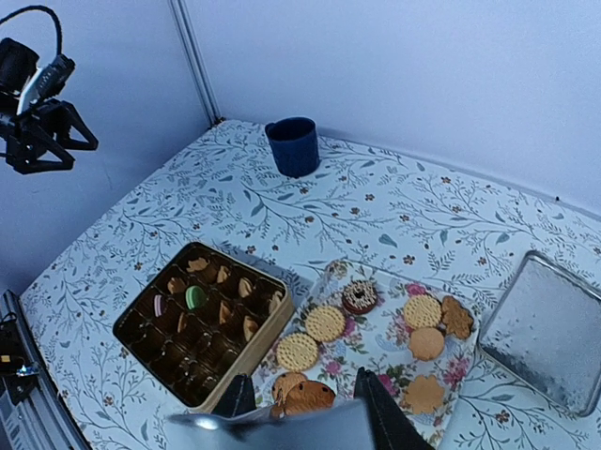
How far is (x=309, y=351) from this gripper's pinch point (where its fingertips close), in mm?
265

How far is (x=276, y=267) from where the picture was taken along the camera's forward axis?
0.454m

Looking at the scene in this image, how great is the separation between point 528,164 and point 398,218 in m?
0.270

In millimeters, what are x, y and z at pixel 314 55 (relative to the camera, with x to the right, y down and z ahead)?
(25, -334, 580)

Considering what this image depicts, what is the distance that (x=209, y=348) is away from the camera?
0.332m

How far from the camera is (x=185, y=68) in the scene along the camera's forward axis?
29.79 inches

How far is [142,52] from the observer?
25.18 inches

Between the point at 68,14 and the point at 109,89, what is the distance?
21.1cm

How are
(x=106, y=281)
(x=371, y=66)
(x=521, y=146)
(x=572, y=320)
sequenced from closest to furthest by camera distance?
(x=572, y=320), (x=521, y=146), (x=106, y=281), (x=371, y=66)

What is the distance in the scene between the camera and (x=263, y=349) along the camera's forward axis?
34.0 centimetres

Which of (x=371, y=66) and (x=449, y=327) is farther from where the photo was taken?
(x=371, y=66)

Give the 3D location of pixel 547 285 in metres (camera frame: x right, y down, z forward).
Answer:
(0.335, 0.085, 0.342)

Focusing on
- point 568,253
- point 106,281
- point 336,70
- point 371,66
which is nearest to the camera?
point 568,253

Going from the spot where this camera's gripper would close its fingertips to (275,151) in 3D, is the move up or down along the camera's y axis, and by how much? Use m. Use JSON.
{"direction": "up", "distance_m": 0.181}

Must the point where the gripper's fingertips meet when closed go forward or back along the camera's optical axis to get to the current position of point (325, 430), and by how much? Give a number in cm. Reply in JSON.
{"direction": "back", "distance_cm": 3.1}

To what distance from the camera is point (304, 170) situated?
58.5cm

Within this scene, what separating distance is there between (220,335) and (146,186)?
1.580 ft

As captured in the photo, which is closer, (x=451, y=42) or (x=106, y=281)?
(x=451, y=42)

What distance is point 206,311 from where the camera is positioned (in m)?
0.370

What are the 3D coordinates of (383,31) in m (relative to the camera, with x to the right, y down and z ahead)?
(0.140, -0.328, 0.469)

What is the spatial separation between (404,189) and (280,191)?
21.9 centimetres

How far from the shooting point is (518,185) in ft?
1.632

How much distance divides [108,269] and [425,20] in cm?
69.3

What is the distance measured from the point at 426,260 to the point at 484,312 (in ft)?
0.361

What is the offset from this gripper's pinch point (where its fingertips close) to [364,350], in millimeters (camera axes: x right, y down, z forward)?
(71, 94, 249)

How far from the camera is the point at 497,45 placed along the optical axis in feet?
1.224

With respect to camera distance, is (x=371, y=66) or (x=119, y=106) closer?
(x=371, y=66)
